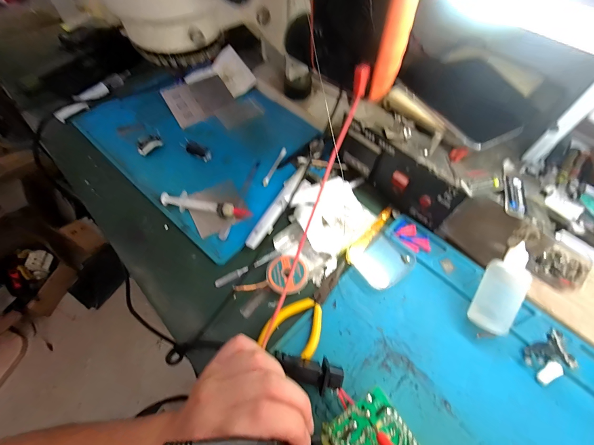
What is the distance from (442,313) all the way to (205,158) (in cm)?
34.9

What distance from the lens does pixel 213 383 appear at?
20.7 centimetres

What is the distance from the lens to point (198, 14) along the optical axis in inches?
9.12

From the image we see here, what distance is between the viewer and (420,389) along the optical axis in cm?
25.5

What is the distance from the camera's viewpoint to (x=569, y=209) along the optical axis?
0.36 meters

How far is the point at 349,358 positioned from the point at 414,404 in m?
0.07

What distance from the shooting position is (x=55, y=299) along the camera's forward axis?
983 millimetres

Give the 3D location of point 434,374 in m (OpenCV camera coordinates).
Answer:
(0.130, 0.144, 0.262)

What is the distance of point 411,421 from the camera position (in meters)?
0.24

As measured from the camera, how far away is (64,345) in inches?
37.90

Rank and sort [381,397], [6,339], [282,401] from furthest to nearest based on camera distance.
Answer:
[6,339] → [381,397] → [282,401]

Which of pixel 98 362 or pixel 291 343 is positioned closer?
pixel 291 343

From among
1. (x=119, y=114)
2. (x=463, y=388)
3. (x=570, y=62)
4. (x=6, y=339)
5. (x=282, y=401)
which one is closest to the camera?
(x=282, y=401)

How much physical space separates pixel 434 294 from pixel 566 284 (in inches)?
5.95

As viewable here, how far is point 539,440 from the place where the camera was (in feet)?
0.77

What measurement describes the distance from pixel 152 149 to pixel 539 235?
465 millimetres

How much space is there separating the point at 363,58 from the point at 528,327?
1.002 ft

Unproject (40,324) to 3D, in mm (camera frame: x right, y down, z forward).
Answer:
(-877, 347, 948)

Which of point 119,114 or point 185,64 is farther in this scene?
point 119,114

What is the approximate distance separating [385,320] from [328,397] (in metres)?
0.09

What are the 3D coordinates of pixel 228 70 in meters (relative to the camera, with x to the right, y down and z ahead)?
(-0.115, -0.255, 0.464)

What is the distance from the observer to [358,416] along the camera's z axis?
0.738ft
